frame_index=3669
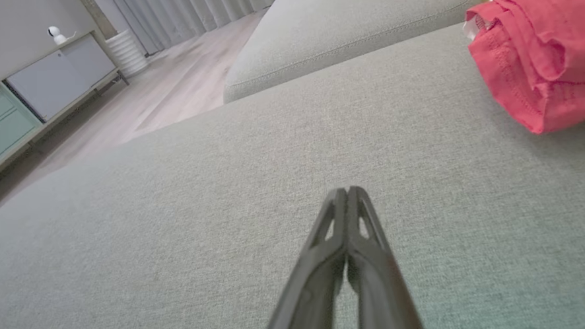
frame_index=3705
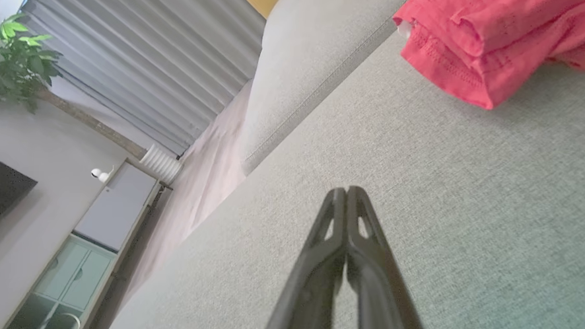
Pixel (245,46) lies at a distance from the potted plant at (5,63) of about 208 cm.
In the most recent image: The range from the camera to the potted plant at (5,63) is 303 cm.
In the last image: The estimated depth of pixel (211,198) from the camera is 212 cm.
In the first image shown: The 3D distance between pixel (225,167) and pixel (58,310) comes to 16 cm.
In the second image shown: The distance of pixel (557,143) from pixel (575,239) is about 5 cm.
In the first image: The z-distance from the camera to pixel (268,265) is 20 cm.
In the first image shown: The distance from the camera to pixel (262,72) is 67 cm.
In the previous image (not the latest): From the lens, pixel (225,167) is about 30 cm away.
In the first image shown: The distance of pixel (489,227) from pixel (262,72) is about 58 cm.
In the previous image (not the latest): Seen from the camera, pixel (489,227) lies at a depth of 15 cm.
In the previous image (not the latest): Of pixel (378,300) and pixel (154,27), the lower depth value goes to pixel (378,300).
